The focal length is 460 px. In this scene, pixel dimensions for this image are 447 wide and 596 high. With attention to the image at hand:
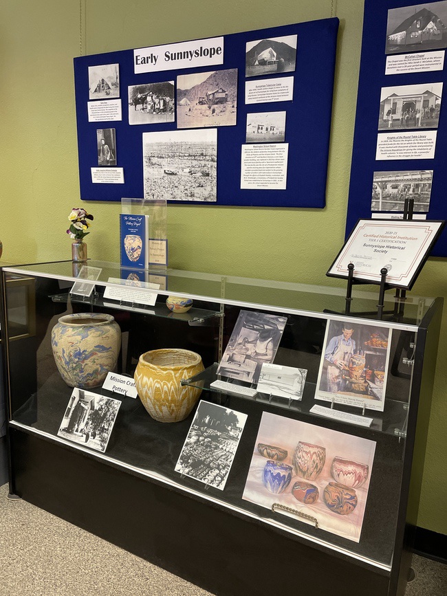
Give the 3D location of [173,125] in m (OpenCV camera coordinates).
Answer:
(-0.23, -0.80, 2.12)

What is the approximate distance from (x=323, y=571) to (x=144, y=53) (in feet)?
7.29

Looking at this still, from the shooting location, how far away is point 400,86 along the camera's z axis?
167 cm

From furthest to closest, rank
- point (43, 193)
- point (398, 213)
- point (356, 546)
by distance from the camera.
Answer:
1. point (43, 193)
2. point (398, 213)
3. point (356, 546)

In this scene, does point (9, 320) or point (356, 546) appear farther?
point (9, 320)

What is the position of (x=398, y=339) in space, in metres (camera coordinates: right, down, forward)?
(0.48, 0.11, 1.25)

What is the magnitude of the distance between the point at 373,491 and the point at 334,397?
32 cm

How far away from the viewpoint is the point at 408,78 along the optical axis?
1653 millimetres

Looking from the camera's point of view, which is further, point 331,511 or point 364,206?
point 364,206

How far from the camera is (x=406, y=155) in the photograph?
169 centimetres

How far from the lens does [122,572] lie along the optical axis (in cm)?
173

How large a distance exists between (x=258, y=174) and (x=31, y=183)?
4.68 ft

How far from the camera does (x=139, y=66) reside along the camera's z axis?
7.06 ft

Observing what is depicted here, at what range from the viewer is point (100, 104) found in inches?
90.0

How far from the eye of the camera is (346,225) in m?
1.82

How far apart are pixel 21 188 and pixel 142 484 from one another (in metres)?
1.85

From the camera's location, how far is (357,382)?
1.40m

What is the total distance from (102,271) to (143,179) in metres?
0.53

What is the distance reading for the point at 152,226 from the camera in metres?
2.06

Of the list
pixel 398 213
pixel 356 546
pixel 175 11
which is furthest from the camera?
pixel 175 11

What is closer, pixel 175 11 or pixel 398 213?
pixel 398 213

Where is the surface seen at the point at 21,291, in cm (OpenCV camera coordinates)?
(-88, -3, 200)

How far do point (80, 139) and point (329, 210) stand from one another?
4.53 feet
